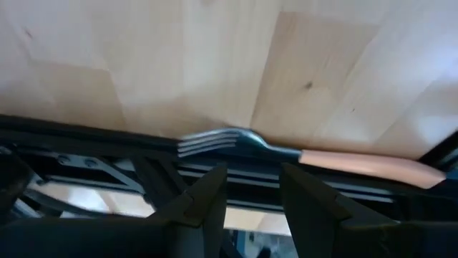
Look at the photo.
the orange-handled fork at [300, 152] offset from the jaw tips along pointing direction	7.3 cm
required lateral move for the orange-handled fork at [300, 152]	right
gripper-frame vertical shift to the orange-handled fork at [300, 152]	2.4 cm down
